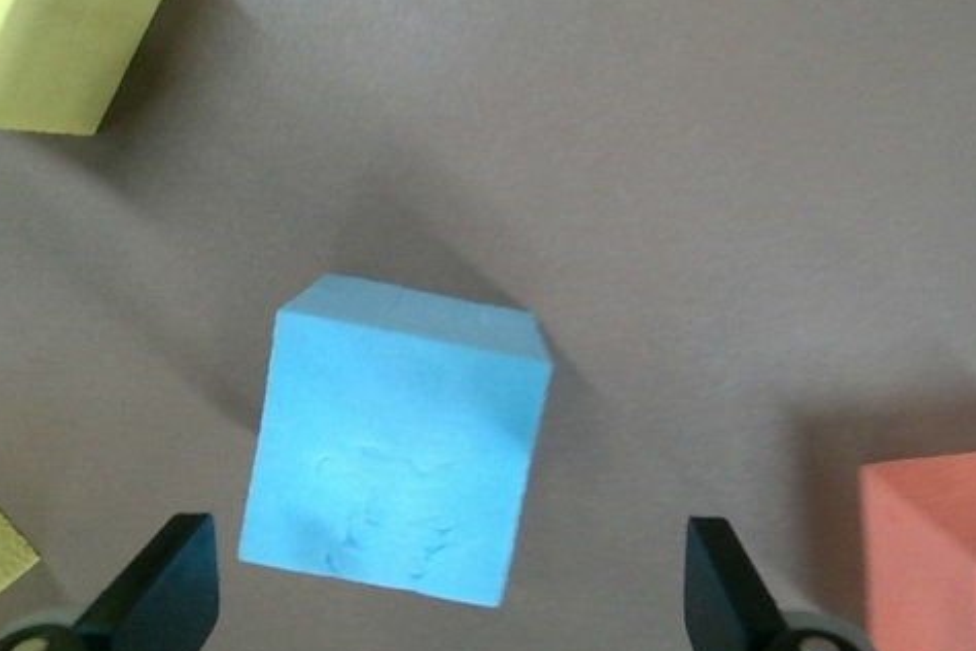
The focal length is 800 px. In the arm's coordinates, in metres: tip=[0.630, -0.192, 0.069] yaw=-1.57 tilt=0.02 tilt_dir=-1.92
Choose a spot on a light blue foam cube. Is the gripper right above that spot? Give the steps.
Light blue foam cube: at (394, 441)
Going straight down, the gripper lands at: (453, 531)
Gap right in the picture: about -0.012 m
Gap up in the picture: about 0.021 m
Picture right, in the arm's axes = (cos(yaw), sin(yaw)) = (cos(-1.57), sin(-1.57)) = (0.001, -1.000)
Picture up, in the arm's axes = (-sin(yaw), cos(yaw)) = (1.000, 0.001)
Move = gap right * picture right + gap up * picture up = -0.012 * (0.001, -1.000) + 0.021 * (1.000, 0.001) = (0.021, 0.012) m
Goal = tip + move = (0.630, -0.192) + (0.021, 0.012) = (0.651, -0.180) m
Length of the move = sqrt(0.021^2 + 0.012^2) = 0.024 m
Lined up (within 0.02 m)? 0.024 >= 0.02, so no
